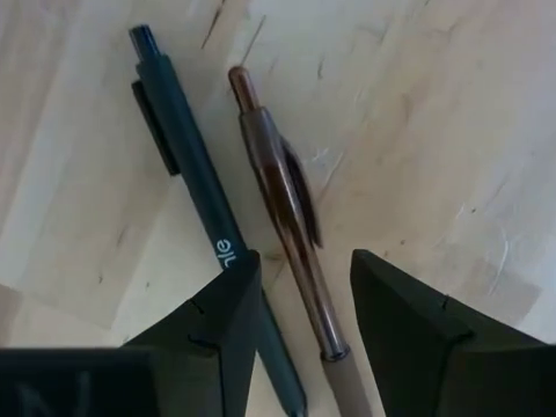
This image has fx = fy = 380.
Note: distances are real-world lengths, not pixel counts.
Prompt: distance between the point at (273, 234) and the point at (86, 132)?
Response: Approx. 3 inches.

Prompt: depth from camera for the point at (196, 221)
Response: Approx. 5 inches.

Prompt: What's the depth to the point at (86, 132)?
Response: Approx. 5 inches.

